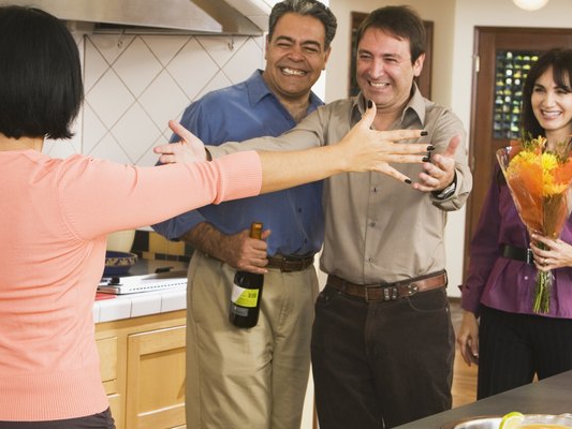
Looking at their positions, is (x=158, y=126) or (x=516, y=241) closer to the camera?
(x=516, y=241)

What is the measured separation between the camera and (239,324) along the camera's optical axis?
3.15 metres

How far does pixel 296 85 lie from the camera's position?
3.24m

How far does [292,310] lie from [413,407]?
47cm

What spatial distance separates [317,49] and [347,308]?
2.58 feet

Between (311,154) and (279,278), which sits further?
(279,278)

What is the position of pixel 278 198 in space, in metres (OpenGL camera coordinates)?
(-0.02, 0.05, -3.22)

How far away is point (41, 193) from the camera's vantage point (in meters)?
1.84

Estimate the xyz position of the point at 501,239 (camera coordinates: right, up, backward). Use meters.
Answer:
(0.69, -0.08, -3.47)

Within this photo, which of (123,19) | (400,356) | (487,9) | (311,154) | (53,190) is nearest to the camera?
(53,190)

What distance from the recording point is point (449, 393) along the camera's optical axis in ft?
10.1

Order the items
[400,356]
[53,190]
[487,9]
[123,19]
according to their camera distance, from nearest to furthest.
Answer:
[53,190], [400,356], [123,19], [487,9]

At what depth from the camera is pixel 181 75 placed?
4261mm

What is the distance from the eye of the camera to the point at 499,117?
30.2 feet

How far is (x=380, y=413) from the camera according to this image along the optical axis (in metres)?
3.09

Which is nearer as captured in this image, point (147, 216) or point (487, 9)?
point (147, 216)

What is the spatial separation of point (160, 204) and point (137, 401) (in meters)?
1.91

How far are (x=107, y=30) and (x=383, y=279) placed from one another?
6.14 feet

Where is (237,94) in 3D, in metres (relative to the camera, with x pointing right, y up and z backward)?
(-0.15, 0.36, -3.28)

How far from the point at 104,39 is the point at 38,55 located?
253 cm

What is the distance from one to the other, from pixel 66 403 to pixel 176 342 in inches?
71.9

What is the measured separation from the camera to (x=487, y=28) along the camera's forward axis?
9069 millimetres

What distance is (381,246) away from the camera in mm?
3024
